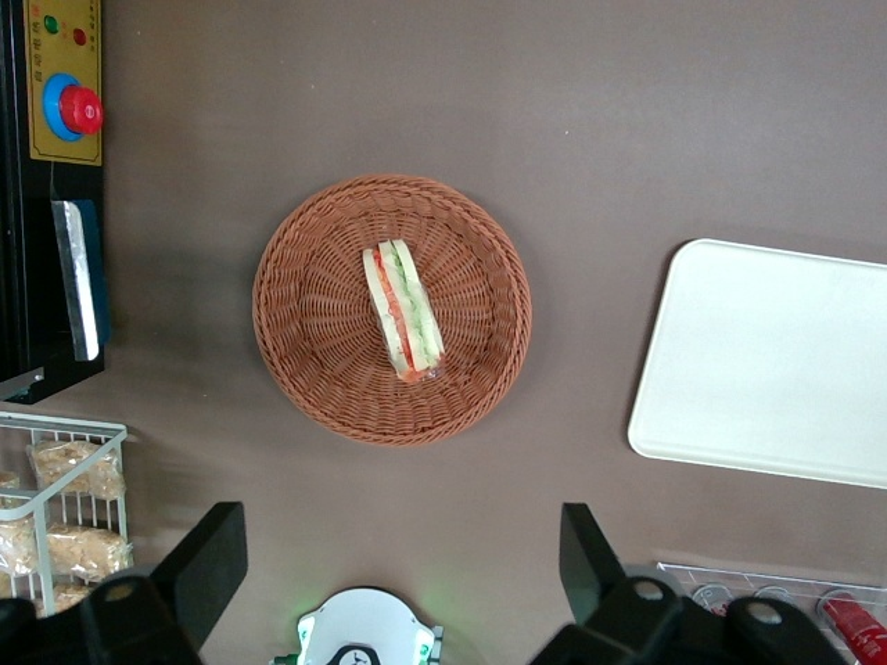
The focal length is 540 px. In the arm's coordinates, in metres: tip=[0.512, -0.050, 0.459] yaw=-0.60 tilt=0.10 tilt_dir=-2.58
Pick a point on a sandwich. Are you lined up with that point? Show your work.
Sandwich: pixel (410, 331)
Spot straight below the gripper: (449, 284)
Gap right in the picture ≈ -0.034 m
Gap up in the picture ≈ -0.032 m
Picture right, in the arm's axes = (cos(yaw), sin(yaw)) = (cos(-0.60), sin(-0.60)) = (0.825, -0.565)
Picture up, in the arm's axes = (-sin(yaw), cos(yaw)) = (0.565, 0.825)
Move = gap right * picture right + gap up * picture up = -0.034 * (0.825, -0.565) + (-0.032) * (0.565, 0.825) = (-0.046, -0.007) m
Target = tip + move = (0.512, -0.050) + (-0.046, -0.007) = (0.466, -0.057) m
Length of the move = sqrt((-0.046)^2 + (-0.007)^2) = 0.047 m
Lined up (within 0.02 m)? 0.047 >= 0.02, so no
